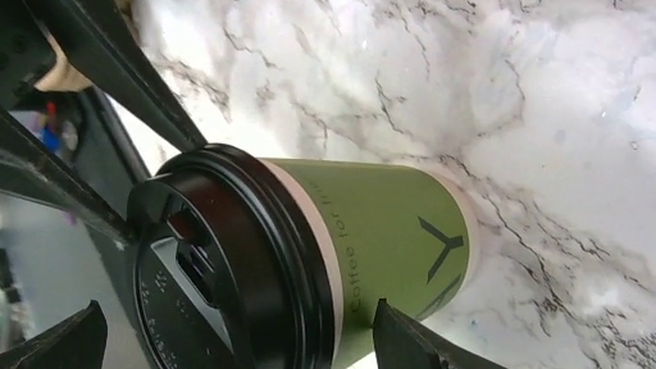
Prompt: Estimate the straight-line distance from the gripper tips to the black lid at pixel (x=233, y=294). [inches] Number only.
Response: 1.0

